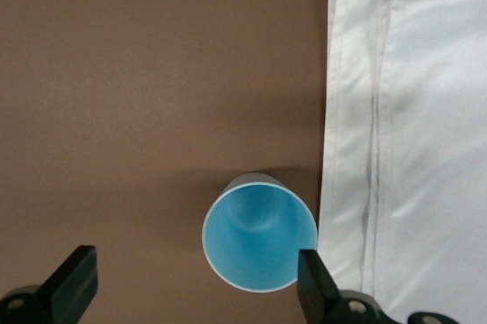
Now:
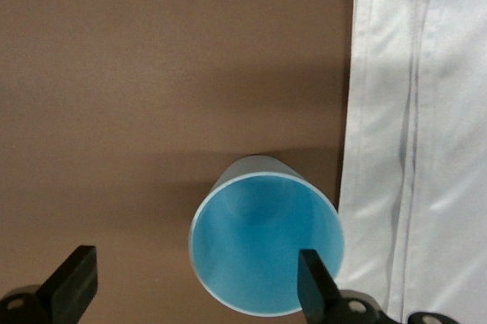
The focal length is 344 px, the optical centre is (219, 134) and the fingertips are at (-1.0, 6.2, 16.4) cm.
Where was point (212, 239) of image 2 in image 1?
[219, 236]
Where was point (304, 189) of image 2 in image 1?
[291, 199]
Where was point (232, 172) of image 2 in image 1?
[234, 182]
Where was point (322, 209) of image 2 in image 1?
[303, 213]
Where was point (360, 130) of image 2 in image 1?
[335, 153]
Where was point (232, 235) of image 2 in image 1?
[235, 234]
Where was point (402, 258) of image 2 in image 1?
[371, 256]
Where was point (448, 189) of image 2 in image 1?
[405, 200]
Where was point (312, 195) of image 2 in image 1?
[296, 204]
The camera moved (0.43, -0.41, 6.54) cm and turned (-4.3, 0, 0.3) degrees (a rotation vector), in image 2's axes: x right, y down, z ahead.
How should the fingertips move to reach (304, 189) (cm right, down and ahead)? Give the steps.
In image 1: (291, 199)
Lens distortion: small
Without the rotation = (291, 199) rotated by (4.3, 0, -0.3) degrees = (290, 172)
Shift in y = 172 − 189 = -17 px
Pixels from centre = 172 − 134 = 38 px
Depth = (focal length × move down − pixels from centre × move ahead) ÷ shift = (344 × (-0.41) − 38 × 6.54) ÷ (-17) = (-141.04 − 248.52) ÷ (-17) = -389.56 ÷ (-17) = 22.9 cm
Right of the camera = (x − centre x) × depth ÷ focal length = (304 − 219) × 22.9 ÷ 344 = 5.7 cm
Down from the camera = (y − centre y) × depth ÷ focal length = (189 − 134) × 22.9 ÷ 344 = 3.7 cm
From the fingertips = (right, down, depth) − fingertips = (5.7, 3.7, 22.9) − (-1.0, 6.2, 16.4) = (6.7, -2.5, 6.5) cm
If I closed now, would that point be between the fingertips? no
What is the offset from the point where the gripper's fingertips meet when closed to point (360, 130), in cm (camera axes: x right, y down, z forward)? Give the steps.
In image 1: (335, 153)
Lens distortion: small
Without the rotation = (335, 153) rotated by (4.3, 0, -0.3) degrees = (335, 127)
Shift in x = 335 − 360 = -25 px
Pixels from centre = 335 − 219 = 116 px
Depth = (focal length × move right − pixels from centre × move ahead) ÷ shift = (344 × 0.43 − 116 × 6.54) ÷ (-25) = (147.92 − 758.64) ÷ (-25) = -610.72 ÷ (-25) = 24.4 cm
Right of the camera = (x − centre x) × depth ÷ focal length = (360 − 219) × 24.4 ÷ 344 = 10.0 cm
Down from the camera = (y − centre y) × depth ÷ focal length = (130 − 134) × 24.4 ÷ 344 = -0.3 cm
From the fingertips = (right, down, depth) − fingertips = (10.0, -0.3, 24.4) − (-1.0, 6.2, 16.4) = (11.0, -6.5, 8.0) cm
If I closed now, would that point be between the fingertips? no
